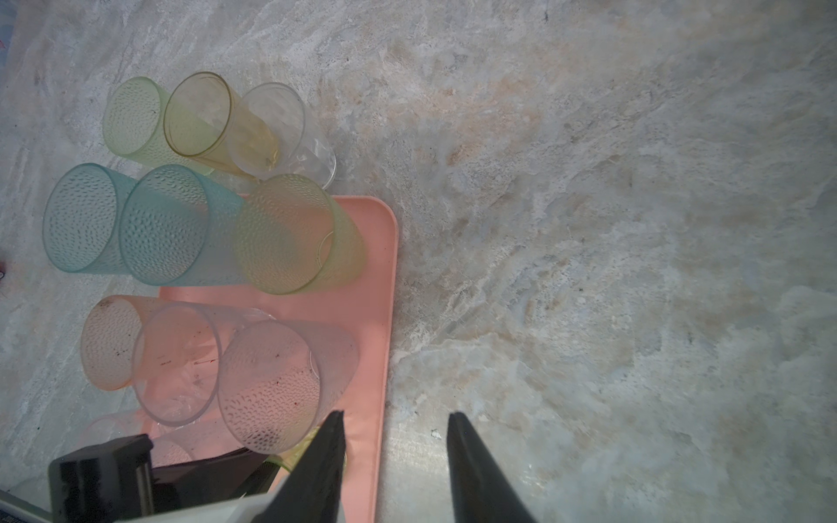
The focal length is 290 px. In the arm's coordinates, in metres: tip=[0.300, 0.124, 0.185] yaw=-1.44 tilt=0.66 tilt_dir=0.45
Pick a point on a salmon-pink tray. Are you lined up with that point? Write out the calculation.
Salmon-pink tray: at (355, 306)
Spot straight below the gripper: (441, 352)
Error right in the image ≈ -0.080 m
Error up in the image ≈ 0.040 m
Image right, in the arm's axes = (cos(yaw), sin(yaw)) = (cos(-1.44), sin(-1.44)) = (0.130, -0.991)
Image up, in the arm's axes = (-sin(yaw), cos(yaw)) = (0.991, 0.130)
Move = error right × image right + error up × image up = -0.080 × (0.130, -0.991) + 0.040 × (0.991, 0.130) = (0.029, 0.084) m
New position = tip + move = (0.300, 0.124) + (0.029, 0.084) = (0.329, 0.208) m
Length of the move = √(0.029² + 0.084²) = 0.089 m
Lined up (within 0.02 m)? 0.089 ≥ 0.02, so no
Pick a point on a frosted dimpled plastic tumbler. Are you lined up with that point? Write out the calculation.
Frosted dimpled plastic tumbler: at (85, 204)
Spot straight below the gripper: (441, 352)
Error right in the image ≈ -0.257 m
Error up in the image ≈ 0.112 m
Image right, in the arm's axes = (cos(yaw), sin(yaw)) = (cos(-1.44), sin(-1.44)) = (0.130, -0.991)
Image up, in the arm's axes = (-sin(yaw), cos(yaw)) = (0.991, 0.130)
Move = error right × image right + error up × image up = -0.257 × (0.130, -0.991) + 0.112 × (0.991, 0.130) = (0.078, 0.269) m
New position = tip + move = (0.300, 0.124) + (0.078, 0.269) = (0.378, 0.393) m
Length of the move = √(0.078² + 0.269²) = 0.280 m
Lined up (within 0.02 m)? 0.280 ≥ 0.02, so no
